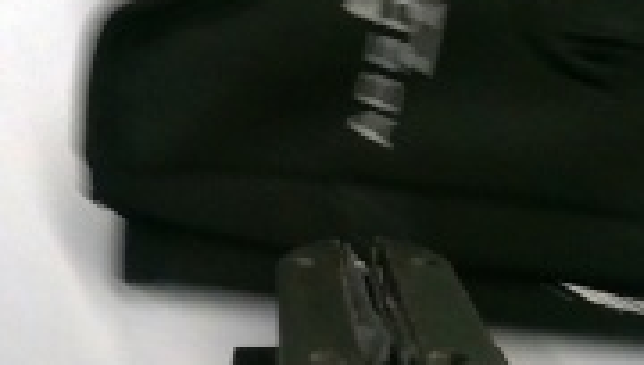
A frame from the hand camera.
Please compute the straight-line distance between point x=177, y=248 and the black gloves at x=642, y=62. Reply in plain English.

I'd say 8 cm.

Depth to the black gloves at x=642, y=62, please. Reply in plain English.

12 cm from the camera.

In the actual world, point x=574, y=123 is how far from point x=559, y=341? Reply in plain English.

The distance is about 3 cm.

